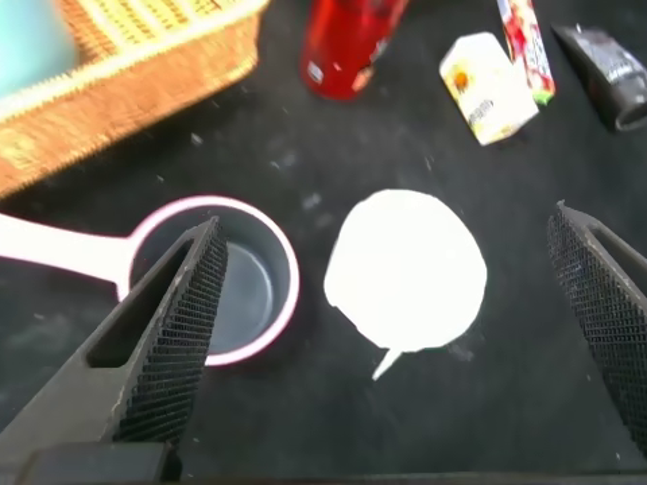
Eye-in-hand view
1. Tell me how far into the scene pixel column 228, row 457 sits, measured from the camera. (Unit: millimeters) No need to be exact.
That's 245 millimeters.
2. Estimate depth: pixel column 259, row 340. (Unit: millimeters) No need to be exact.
Pixel column 259, row 340 sits about 222 millimeters away.
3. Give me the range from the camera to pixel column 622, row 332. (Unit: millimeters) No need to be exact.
About 84 millimeters.
